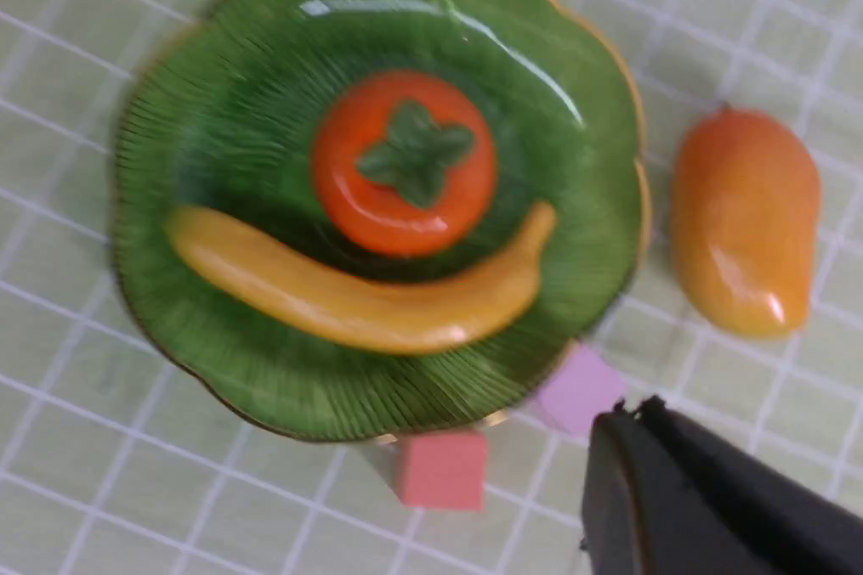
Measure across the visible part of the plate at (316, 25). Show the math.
True size: about 25.4 cm
Edge pixels: (116, 202), (647, 202)
Size in the image = 647 - 116 = 531 px
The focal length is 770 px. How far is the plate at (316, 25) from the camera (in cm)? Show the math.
Distance from the camera = focal length * true size / size in the image = 770 * 25.4 / 531 = 36.8 cm
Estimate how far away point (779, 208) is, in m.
0.369
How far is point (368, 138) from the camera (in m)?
0.347
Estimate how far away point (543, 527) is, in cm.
39.0
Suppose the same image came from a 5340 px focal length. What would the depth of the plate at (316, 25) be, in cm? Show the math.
Distance from the camera = focal length * true size / size in the image = 5340 * 25.4 / 531 = 255.4 cm
